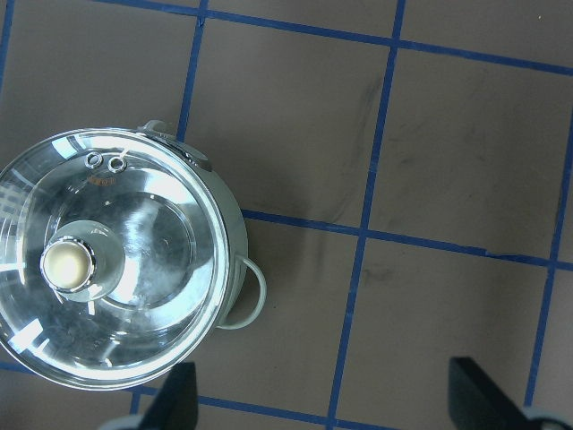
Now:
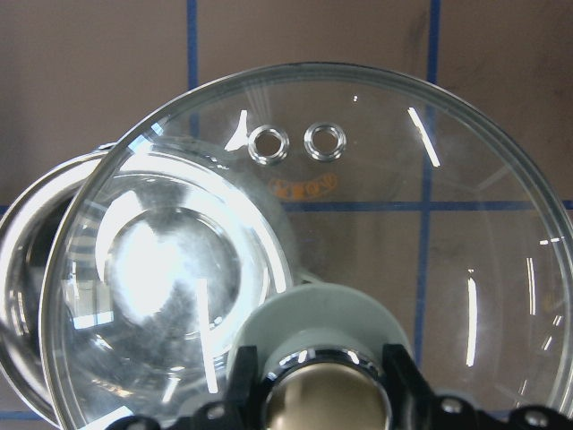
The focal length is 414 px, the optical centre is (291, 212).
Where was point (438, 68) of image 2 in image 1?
[386, 122]
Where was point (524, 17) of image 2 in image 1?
[460, 94]
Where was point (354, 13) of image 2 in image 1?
[325, 69]
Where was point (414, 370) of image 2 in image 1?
on the gripper
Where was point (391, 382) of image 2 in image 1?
on the gripper
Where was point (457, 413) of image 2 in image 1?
on the gripper
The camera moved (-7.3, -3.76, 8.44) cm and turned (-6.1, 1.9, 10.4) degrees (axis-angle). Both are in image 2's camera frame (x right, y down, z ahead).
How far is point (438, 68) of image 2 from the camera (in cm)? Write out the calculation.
In image 1: (386, 122)
Lens distortion: small
With the camera's turn undone = (386, 122) rotated by (6.1, -1.9, -10.4) degrees = (352, 60)
Disparity in x = 352 − 438 = -86 px
Pixels from centre = 352 − 291 = 61 px
Depth = (focal length × move right − pixels from centre × move ahead) / disparity = (414 × (-7.3) − 61 × 8.44) / (-86) = (-3022.2 − 514.84) / (-86) = -3537.04 / (-86) = 41.1 cm
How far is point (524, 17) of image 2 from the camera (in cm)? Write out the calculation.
In image 1: (460, 94)
Lens distortion: small
With the camera's turn undone = (460, 94) rotated by (6.1, -1.9, -10.4) degrees = (422, 18)
Disparity in x = 422 − 524 = -102 px
Pixels from centre = 422 − 291 = 131 px
Depth = (focal length × move right − pixels from centre × move ahead) / disparity = (414 × (-7.3) − 131 × 8.44) / (-102) = (-3022.2 − 1105.64) / (-102) = -4127.84 / (-102) = 40.5 cm
